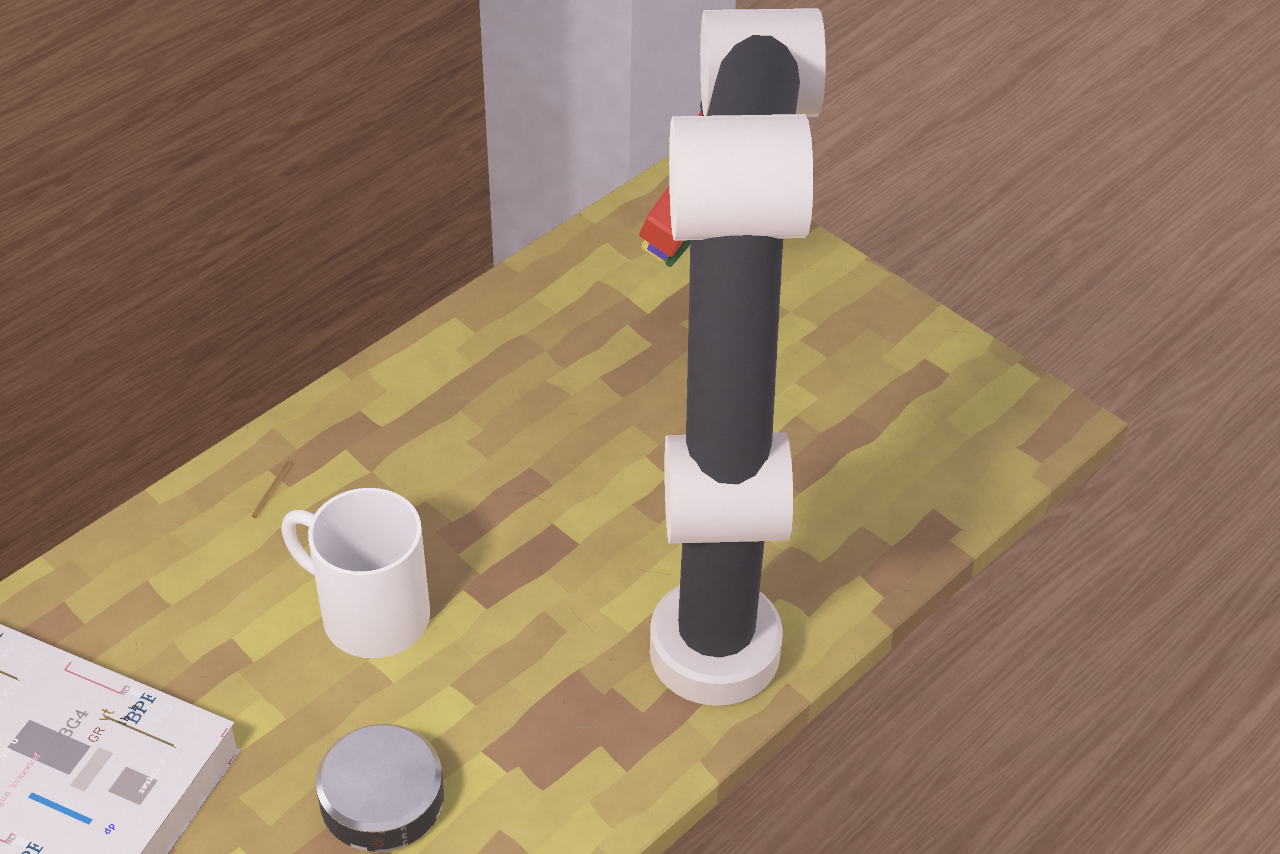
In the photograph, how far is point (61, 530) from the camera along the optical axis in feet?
6.386

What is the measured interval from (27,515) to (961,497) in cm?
93.5

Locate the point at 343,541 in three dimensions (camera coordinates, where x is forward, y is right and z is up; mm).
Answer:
(1419, -218, -84)

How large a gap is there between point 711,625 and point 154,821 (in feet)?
1.303

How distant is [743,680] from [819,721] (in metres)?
1.012

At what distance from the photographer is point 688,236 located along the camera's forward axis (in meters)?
1.138

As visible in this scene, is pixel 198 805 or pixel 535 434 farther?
pixel 535 434

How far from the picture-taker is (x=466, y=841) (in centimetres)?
131.0

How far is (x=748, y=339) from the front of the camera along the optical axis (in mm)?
1181

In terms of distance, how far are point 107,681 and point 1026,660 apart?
1373 millimetres

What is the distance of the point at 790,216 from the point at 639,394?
487 millimetres

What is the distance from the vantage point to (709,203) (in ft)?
3.662

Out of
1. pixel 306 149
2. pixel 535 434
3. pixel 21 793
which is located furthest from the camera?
pixel 306 149

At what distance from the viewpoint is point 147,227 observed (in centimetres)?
180.3

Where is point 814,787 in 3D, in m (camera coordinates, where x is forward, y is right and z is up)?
(2.288, 0.207, -0.428)

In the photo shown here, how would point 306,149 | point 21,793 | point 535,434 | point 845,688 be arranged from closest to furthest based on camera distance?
1. point 21,793
2. point 845,688
3. point 535,434
4. point 306,149

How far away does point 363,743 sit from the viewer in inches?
51.97

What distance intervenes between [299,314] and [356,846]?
2.804ft

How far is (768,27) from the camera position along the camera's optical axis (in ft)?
4.258

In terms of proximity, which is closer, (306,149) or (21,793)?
(21,793)

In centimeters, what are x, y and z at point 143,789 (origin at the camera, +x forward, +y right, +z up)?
(129.3, -33.3, -24.3)

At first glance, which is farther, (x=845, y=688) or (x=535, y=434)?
(x=535, y=434)

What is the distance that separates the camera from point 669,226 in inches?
56.37
